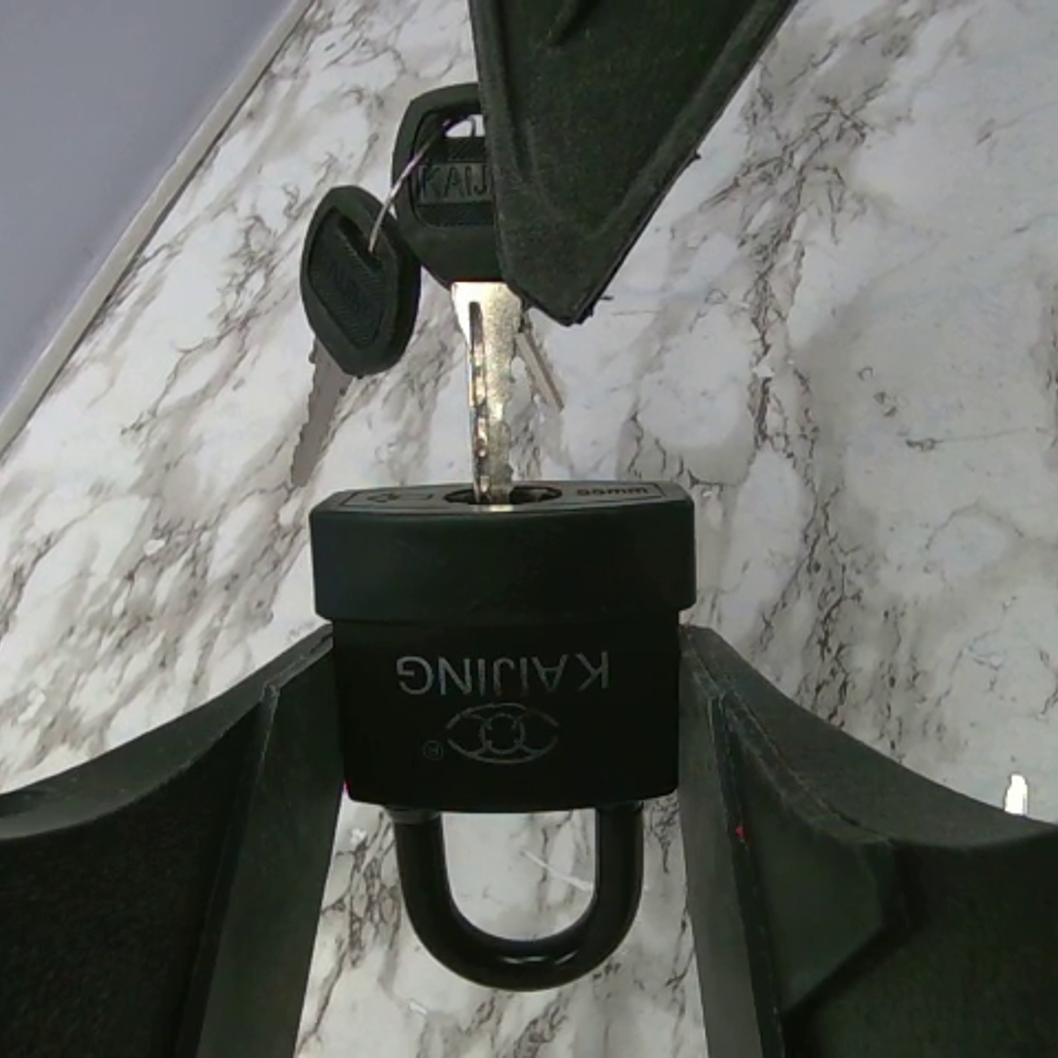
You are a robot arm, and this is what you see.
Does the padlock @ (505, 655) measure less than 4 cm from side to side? No
